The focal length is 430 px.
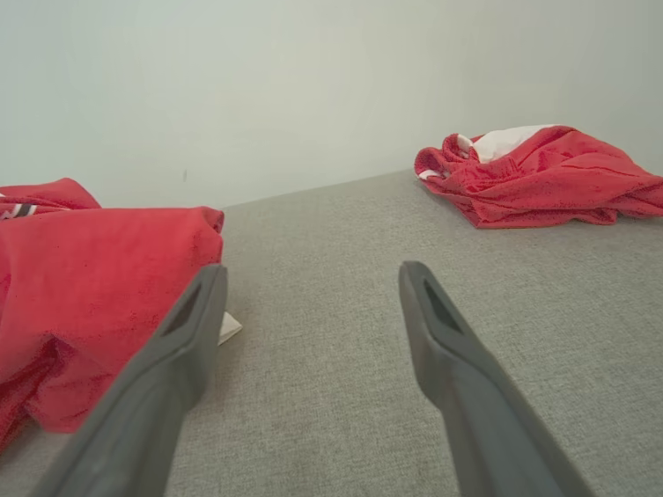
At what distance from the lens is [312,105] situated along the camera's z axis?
23.44 inches

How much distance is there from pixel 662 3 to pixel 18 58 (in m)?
0.852

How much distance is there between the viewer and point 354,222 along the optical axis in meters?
0.370

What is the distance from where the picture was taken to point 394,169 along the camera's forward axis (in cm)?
64.5

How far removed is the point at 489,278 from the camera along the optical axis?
0.901ft

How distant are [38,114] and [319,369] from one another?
22.02 inches

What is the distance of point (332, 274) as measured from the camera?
30.2cm

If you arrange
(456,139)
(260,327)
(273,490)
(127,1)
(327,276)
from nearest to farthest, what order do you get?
(273,490)
(260,327)
(327,276)
(456,139)
(127,1)

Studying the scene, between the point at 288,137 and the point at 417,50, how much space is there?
20.8 centimetres

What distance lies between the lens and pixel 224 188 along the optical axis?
0.632 meters

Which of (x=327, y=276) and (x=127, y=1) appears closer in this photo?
(x=327, y=276)

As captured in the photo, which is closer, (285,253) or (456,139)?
(285,253)

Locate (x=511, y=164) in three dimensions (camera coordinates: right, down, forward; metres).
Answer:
(0.133, -0.063, 0.320)

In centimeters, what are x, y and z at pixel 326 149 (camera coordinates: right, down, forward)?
(-0.8, -14.3, 62.2)

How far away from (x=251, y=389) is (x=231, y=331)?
0.152 ft

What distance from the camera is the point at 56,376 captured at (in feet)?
0.635

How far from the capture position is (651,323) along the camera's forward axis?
0.739ft

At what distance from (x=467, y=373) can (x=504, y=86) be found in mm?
629

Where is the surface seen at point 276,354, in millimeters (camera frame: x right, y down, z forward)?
(-32, 61, 243)

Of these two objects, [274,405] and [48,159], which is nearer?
[274,405]

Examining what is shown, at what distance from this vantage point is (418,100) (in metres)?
0.608

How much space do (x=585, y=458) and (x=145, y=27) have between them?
612mm

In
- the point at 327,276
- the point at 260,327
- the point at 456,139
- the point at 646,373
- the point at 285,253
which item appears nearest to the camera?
the point at 646,373
